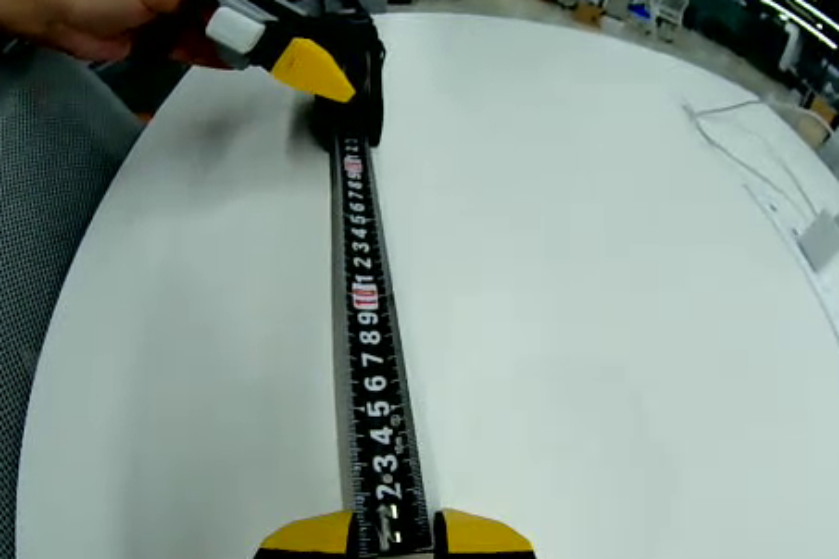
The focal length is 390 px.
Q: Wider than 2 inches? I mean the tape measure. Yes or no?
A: No
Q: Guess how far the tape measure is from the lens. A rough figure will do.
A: 4 inches
